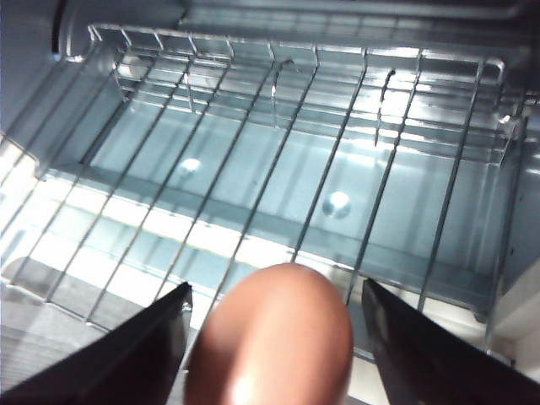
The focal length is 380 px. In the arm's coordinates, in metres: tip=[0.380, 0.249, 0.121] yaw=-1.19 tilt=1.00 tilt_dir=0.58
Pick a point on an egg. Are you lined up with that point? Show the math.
Egg: pixel (270, 338)
Going straight down, the gripper lands at: (279, 292)
Offset right in the image ≈ 0.004 m
Offset up in the image ≈ -0.020 m
Image right, in the arm's axes = (cos(yaw), sin(yaw)) = (cos(-1.19), sin(-1.19)) = (0.372, -0.928)
Image up, in the arm's axes = (-sin(yaw), cos(yaw)) = (0.928, 0.372)
Move = offset right * image right + offset up * image up = 0.004 * (0.372, -0.928) + (-0.020) * (0.928, 0.372) = (-0.017, -0.011) m
Target = tip + move = (0.380, 0.249) + (-0.017, -0.011) = (0.363, 0.238) m
Distance to move = sqrt((-0.017)^2 + (-0.011)^2) = 0.02025 m
Lined up (within 0.02 m)? 0.02025 >= 0.02, so no
